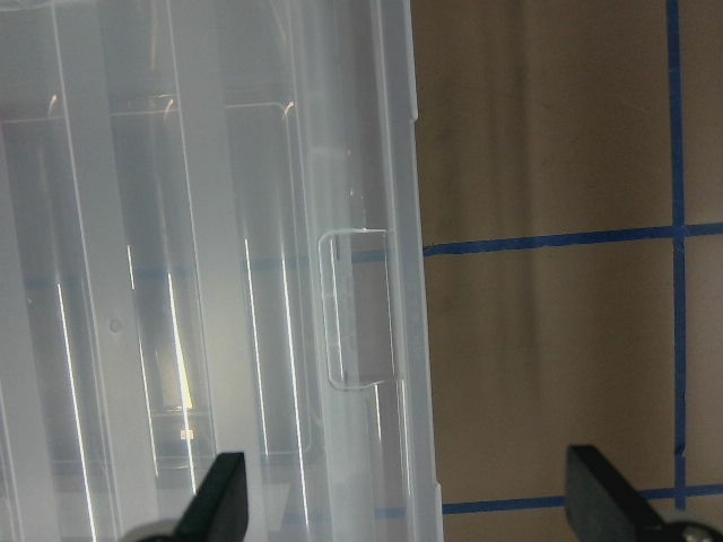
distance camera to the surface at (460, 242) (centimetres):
45
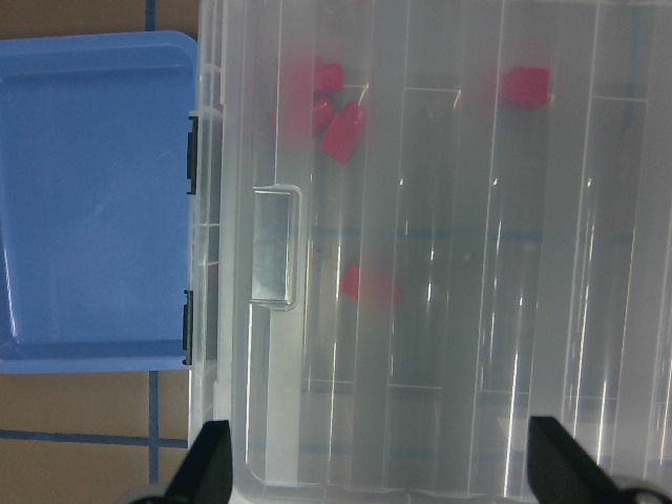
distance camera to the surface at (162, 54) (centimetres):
48
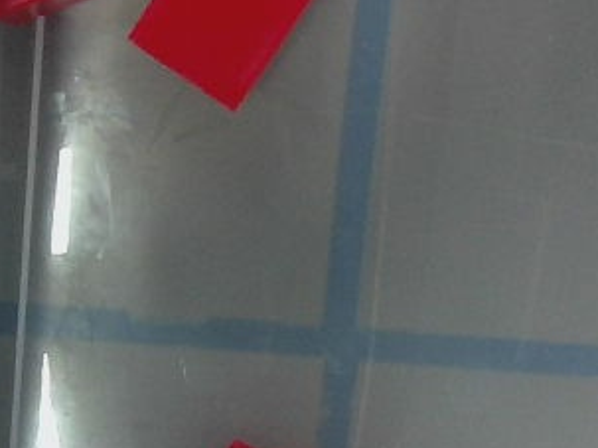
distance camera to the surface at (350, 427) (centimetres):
29
